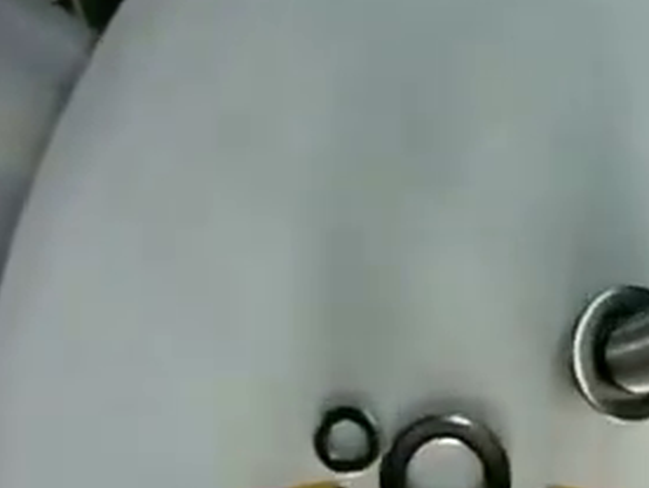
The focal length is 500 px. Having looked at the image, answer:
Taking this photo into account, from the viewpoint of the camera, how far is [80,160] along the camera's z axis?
0.190 m

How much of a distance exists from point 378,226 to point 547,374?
2.56 inches

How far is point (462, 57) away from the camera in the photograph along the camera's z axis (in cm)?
16.3

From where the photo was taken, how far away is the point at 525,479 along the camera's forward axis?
0.374 ft

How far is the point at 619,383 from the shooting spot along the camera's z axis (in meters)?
0.100

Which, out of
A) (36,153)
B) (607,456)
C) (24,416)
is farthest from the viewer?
(36,153)

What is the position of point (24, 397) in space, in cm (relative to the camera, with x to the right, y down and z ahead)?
(-11.9, 5.5, 16.1)

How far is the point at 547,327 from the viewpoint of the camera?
12.6 cm

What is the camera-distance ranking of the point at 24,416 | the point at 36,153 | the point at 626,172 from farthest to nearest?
the point at 36,153 > the point at 24,416 > the point at 626,172

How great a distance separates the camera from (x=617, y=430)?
11.1 cm

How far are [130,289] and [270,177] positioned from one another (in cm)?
6.2

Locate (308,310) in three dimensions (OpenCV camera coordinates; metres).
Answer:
(-0.005, 0.019, 0.144)

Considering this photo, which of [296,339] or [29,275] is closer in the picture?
[296,339]

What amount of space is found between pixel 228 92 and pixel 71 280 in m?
0.091

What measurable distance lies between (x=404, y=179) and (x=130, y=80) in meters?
0.131

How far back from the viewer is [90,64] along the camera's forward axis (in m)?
0.212

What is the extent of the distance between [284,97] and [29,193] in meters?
0.123

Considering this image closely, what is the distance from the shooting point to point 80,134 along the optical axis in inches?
7.70

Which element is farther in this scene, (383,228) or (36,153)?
(36,153)

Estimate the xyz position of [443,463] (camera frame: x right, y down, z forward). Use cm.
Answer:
(3.0, 5.9, 12.1)

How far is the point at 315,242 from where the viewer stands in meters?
0.151

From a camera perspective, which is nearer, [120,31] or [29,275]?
[29,275]

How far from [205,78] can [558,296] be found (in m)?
0.151
